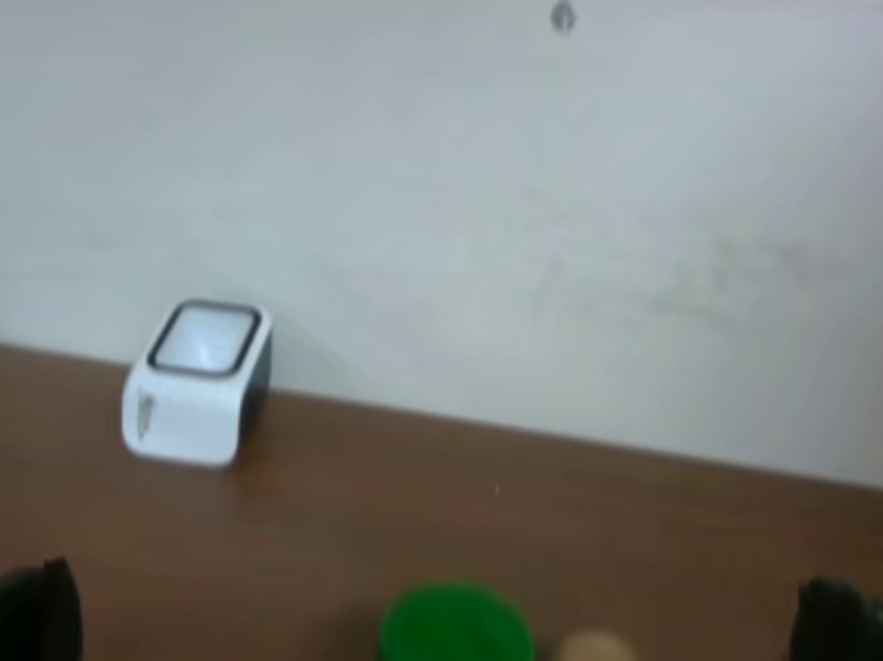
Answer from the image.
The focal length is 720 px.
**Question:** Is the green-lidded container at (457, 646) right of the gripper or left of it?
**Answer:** right

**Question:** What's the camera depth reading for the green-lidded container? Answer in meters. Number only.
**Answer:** 0.300

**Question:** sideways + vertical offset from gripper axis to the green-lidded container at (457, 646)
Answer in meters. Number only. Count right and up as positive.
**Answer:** (0.015, -0.167)

